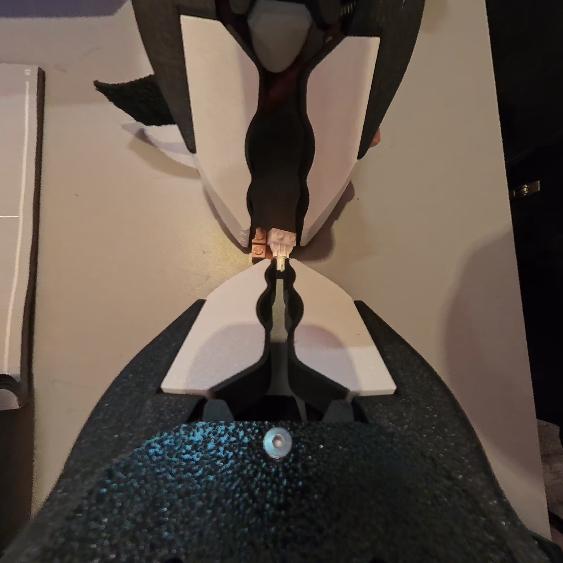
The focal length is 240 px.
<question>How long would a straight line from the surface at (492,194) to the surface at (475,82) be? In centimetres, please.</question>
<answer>9.4 centimetres</answer>
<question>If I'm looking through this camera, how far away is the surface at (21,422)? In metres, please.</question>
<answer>0.125 metres</answer>
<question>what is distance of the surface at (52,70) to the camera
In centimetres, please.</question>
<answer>14.7 centimetres</answer>
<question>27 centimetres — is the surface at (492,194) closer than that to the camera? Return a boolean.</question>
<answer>true</answer>
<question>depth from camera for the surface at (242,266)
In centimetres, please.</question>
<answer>15.0 centimetres</answer>
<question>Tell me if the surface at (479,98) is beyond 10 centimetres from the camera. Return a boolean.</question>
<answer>true</answer>
